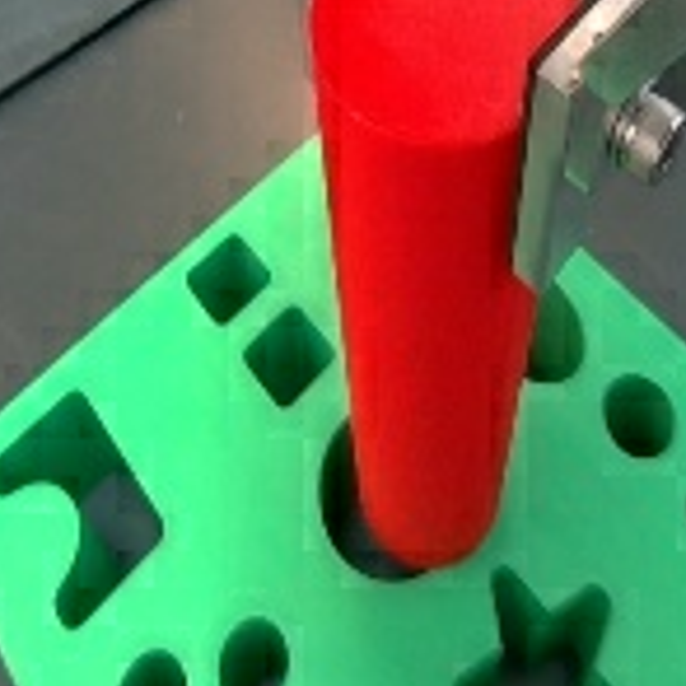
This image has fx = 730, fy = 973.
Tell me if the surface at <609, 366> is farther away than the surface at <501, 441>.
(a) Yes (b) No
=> (a)
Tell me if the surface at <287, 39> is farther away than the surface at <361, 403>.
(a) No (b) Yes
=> (b)
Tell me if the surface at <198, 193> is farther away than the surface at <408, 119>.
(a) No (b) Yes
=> (b)
